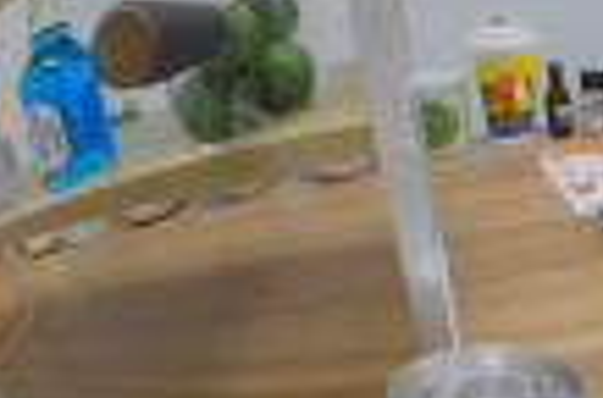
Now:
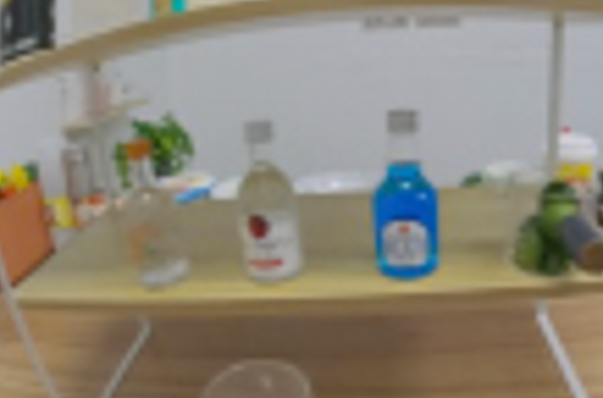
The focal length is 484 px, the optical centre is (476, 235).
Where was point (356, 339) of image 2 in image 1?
[199, 304]
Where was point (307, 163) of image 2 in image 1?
hidden
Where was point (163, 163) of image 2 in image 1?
hidden
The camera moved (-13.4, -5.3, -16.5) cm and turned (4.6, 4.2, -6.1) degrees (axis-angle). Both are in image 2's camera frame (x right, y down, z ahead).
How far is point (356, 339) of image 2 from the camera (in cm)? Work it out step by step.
Match in image 1: (199, 304)
Lens distortion: too large to triangulate
Depth by eye ~ 49.6 cm
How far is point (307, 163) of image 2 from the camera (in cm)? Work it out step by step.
Match in image 1: hidden, so can't triangulate
Depth by eye ~ 201.7 cm
